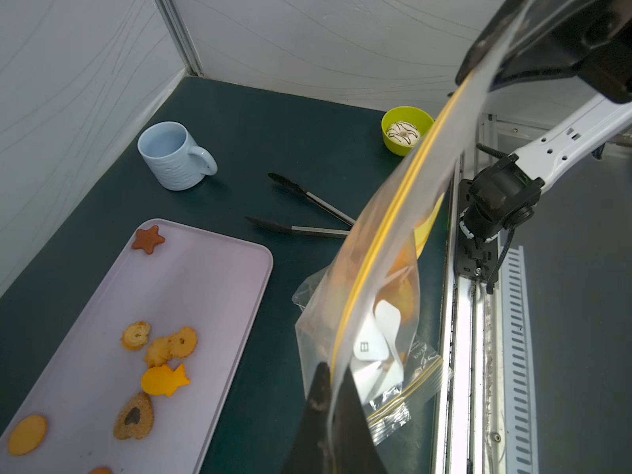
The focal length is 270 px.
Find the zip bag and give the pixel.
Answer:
[371,295]

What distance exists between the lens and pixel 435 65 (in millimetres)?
548

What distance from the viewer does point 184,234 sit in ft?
1.667

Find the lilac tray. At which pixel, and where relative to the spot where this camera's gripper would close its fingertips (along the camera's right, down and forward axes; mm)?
(211,295), offset (-178, 42, 359)

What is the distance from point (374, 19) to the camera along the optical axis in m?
0.520

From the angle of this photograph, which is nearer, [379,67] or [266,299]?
[266,299]

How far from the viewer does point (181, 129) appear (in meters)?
0.515

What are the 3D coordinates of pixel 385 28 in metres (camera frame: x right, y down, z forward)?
(0.143, -0.401, 0.525)

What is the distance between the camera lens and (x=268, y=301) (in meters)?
0.447

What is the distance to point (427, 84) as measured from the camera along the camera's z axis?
0.583 metres

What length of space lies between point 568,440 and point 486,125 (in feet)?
1.810

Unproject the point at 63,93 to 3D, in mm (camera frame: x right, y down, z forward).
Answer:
(-455, -243, 501)

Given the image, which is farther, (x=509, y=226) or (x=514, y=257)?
(x=514, y=257)

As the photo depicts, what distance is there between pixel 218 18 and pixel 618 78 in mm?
762

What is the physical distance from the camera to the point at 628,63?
11.2 cm

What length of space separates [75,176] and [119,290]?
10.12 inches

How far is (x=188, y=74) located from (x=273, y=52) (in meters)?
0.278

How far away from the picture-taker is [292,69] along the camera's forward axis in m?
0.670
